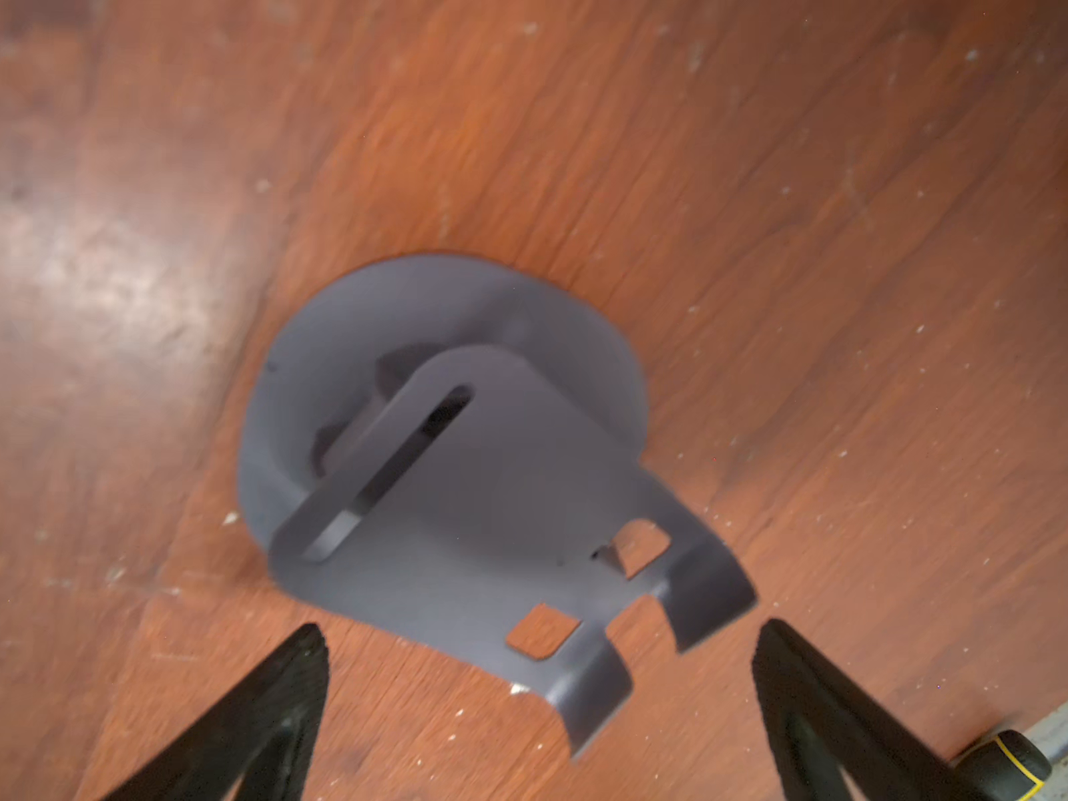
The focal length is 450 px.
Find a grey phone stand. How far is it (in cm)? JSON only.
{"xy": [390, 421], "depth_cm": 7.5}
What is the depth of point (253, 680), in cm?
7.7
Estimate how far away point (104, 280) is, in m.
0.068
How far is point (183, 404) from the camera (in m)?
0.079
